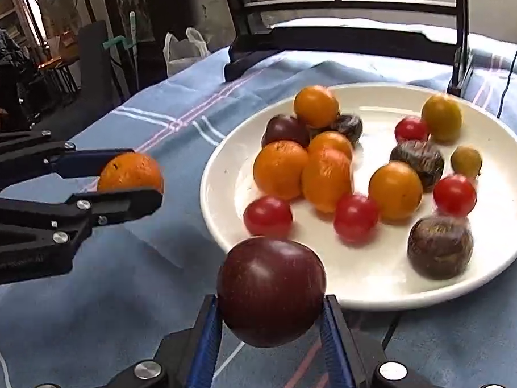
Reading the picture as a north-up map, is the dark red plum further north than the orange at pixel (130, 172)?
no

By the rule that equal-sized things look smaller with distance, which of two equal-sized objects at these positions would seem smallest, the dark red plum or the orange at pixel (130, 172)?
the orange

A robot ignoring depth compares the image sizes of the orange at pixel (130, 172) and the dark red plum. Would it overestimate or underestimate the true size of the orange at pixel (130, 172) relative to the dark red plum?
underestimate

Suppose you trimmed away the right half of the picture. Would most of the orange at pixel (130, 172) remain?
yes

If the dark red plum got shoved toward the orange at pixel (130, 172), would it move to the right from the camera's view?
no

